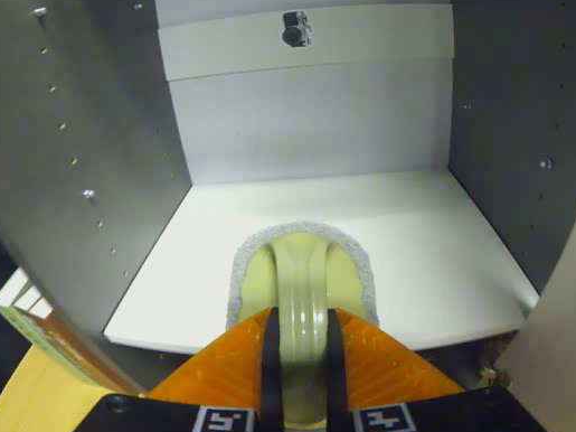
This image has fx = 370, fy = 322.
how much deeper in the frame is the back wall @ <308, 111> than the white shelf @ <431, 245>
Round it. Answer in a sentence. It's 11 cm farther away.
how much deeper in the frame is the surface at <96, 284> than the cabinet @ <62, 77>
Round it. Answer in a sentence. It's 4 cm farther away.
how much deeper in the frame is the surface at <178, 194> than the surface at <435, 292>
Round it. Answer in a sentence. It's 17 cm farther away.
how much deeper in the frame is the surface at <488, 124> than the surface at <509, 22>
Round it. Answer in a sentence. It's 9 cm farther away.
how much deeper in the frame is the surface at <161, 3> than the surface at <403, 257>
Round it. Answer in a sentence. It's 5 cm farther away.
